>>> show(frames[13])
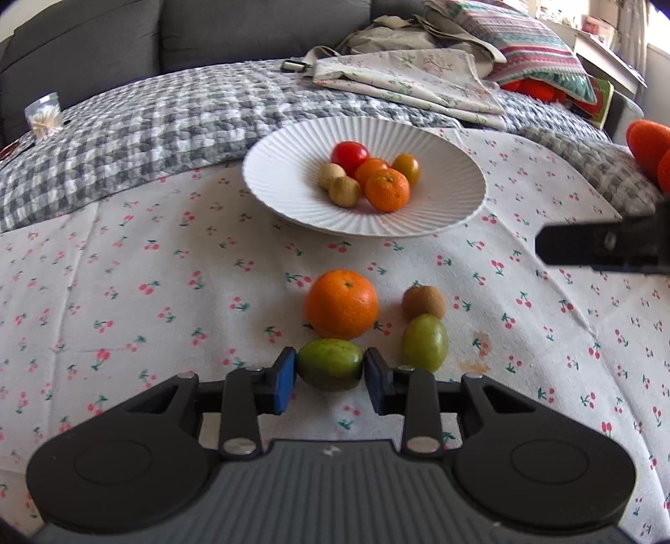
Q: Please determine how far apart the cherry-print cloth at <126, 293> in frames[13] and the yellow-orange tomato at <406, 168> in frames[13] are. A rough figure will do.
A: 10 inches
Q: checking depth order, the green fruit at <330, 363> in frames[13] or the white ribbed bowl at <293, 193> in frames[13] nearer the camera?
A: The green fruit
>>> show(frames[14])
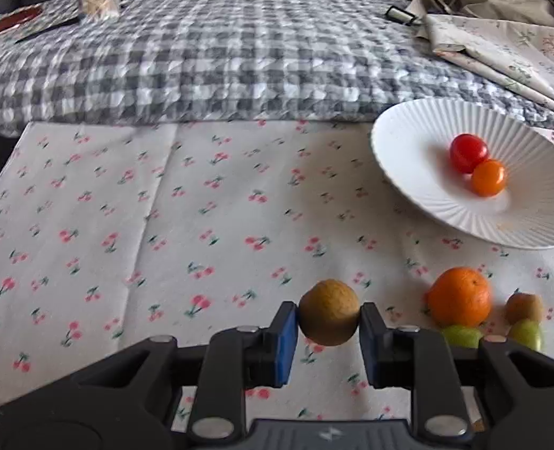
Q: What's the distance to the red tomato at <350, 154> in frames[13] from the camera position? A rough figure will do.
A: 11 inches
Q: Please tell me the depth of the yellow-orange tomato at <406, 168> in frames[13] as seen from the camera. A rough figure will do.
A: 11 inches
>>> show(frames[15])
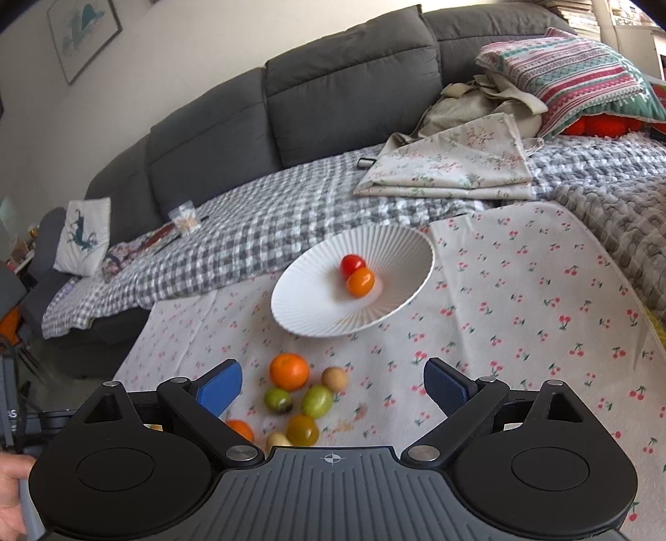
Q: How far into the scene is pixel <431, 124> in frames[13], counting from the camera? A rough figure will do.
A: 14 inches
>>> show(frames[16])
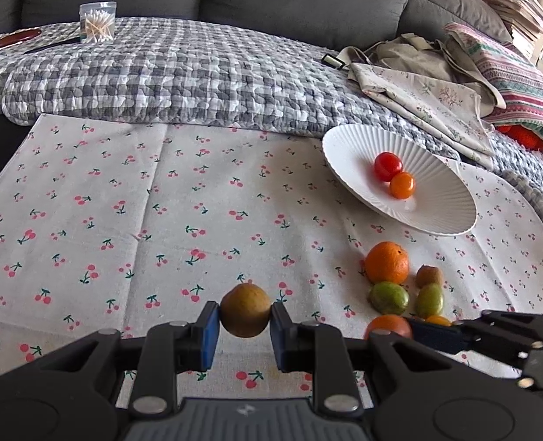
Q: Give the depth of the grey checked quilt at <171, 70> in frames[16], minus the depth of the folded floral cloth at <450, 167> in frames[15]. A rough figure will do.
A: -4 inches
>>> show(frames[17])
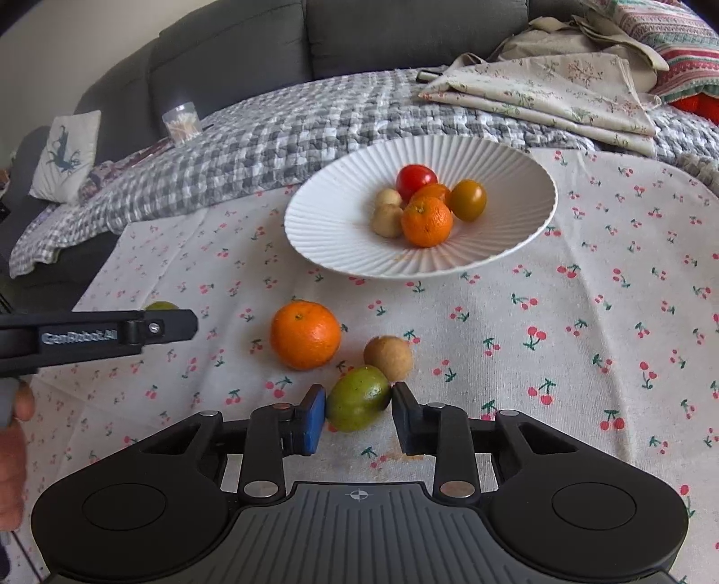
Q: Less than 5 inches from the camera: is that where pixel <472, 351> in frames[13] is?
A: No
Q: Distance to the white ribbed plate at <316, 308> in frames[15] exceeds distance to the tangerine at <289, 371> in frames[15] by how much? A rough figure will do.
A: 4 inches
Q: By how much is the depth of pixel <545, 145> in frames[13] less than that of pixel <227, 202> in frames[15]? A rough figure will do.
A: 21 inches
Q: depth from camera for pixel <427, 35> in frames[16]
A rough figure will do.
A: 33 inches
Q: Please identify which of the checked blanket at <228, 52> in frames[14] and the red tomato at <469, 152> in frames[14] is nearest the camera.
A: The red tomato
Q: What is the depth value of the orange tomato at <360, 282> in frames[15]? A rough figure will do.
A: 16 inches
